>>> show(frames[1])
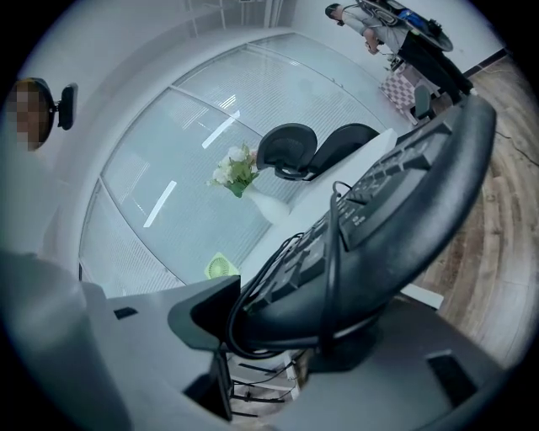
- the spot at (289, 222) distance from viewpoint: 41.7 centimeters
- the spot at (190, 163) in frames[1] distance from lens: 67.4 centimeters
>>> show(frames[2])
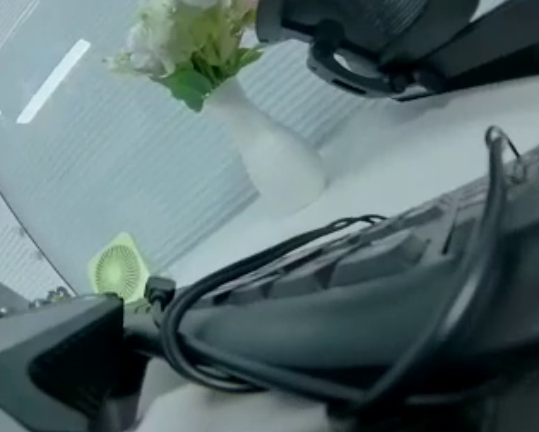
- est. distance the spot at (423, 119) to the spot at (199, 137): 44.3 centimeters
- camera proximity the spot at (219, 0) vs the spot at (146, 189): the spot at (219, 0)
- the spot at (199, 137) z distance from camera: 55.2 centimeters
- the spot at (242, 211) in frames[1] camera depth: 71.4 centimeters
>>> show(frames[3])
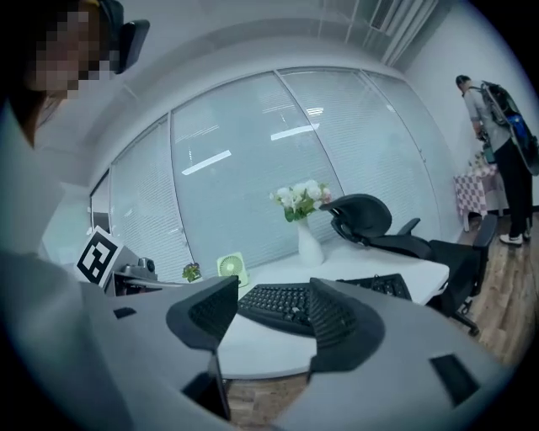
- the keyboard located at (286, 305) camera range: 25.8 centimeters
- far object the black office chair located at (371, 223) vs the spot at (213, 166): the spot at (213, 166)
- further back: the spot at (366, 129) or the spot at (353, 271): the spot at (366, 129)
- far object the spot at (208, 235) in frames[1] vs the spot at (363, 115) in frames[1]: the spot at (363, 115) in frames[1]
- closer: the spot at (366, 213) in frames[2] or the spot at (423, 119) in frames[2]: the spot at (366, 213) in frames[2]
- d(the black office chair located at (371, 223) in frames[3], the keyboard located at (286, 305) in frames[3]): 32.7 centimeters
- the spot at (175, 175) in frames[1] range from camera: 65.8 centimeters
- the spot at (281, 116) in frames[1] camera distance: 74.6 centimeters
